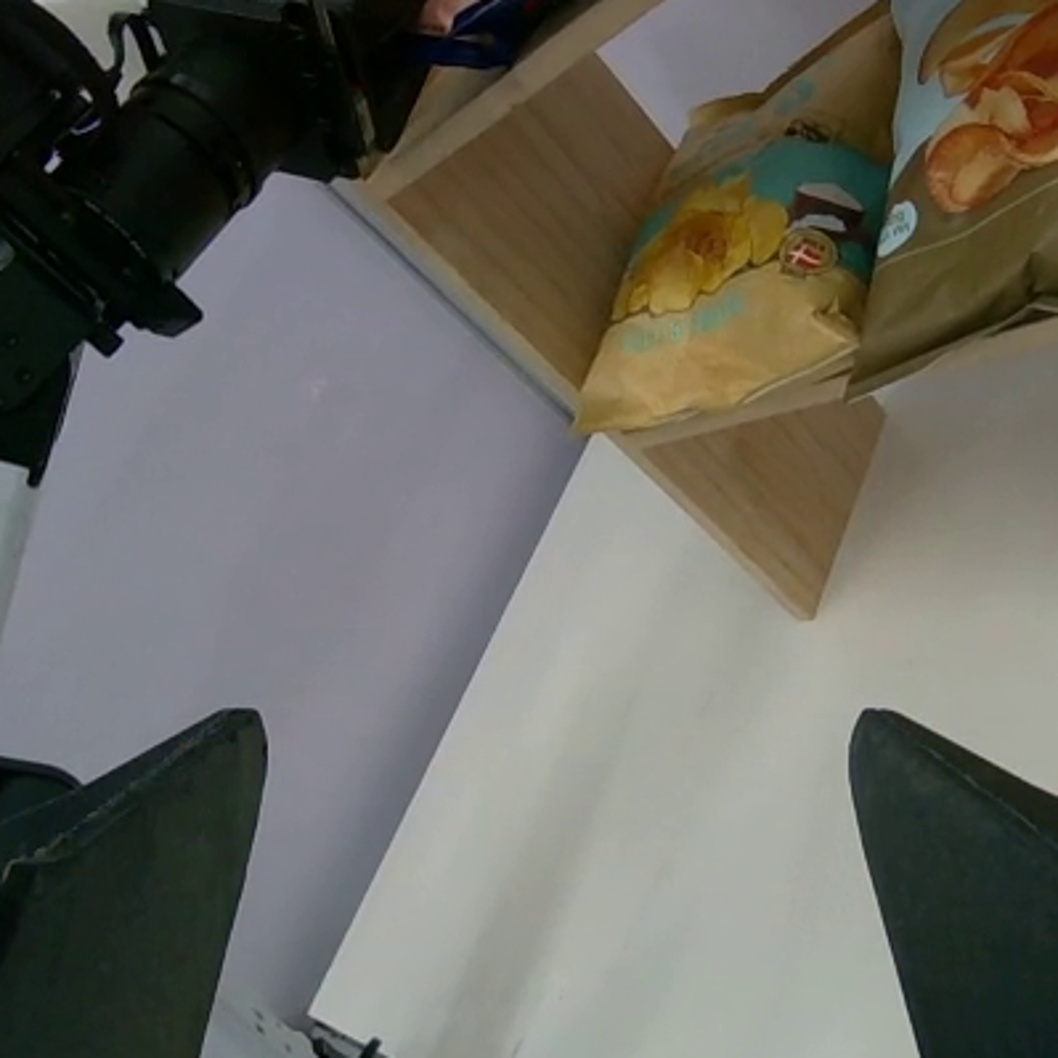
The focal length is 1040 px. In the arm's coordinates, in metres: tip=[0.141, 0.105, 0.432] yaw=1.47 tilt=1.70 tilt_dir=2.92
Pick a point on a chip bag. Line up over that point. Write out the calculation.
Chip bag: at (741, 300)
Where the gripper would land: right of the image
Gap right in the image ≈ -0.006 m
Gap up in the image ≈ 0.400 m
Image right, in the arm's axes = (cos(yaw), sin(yaw)) = (cos(1.47), sin(1.47)) = (0.101, 0.995)
Image up, in the arm's axes = (-sin(yaw), cos(yaw)) = (-0.995, 0.101)
Move = gap right * image right + gap up * image up = -0.006 * (0.101, 0.995) + 0.400 * (-0.995, 0.101) = (-0.399, 0.034) m
Target = tip + move = (0.141, 0.105) + (-0.399, 0.034) = (-0.258, 0.139) m
Distance to move = sqrt((-0.399)^2 + 0.034^2) = 0.400 m
Lined up already (within 0.02 m)? 0.400 >= 0.02, so no
